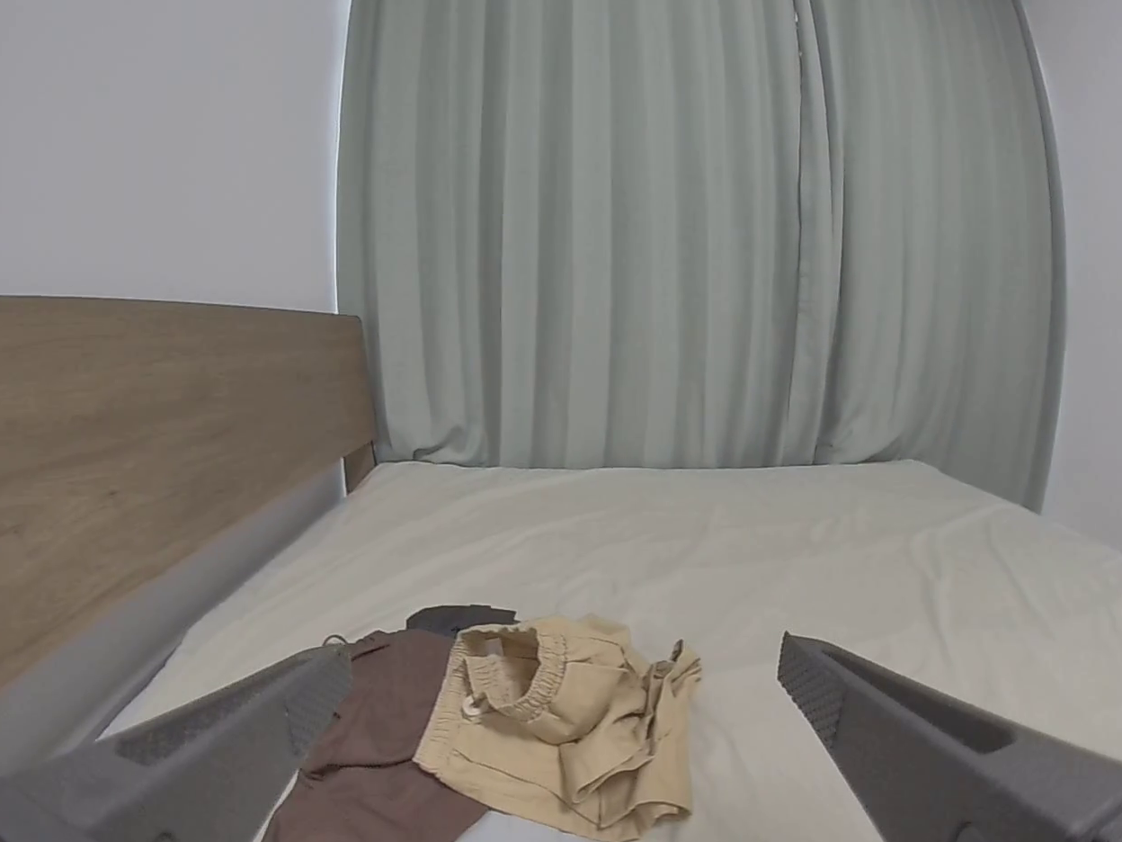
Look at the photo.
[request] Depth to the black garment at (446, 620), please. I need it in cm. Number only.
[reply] 58.6
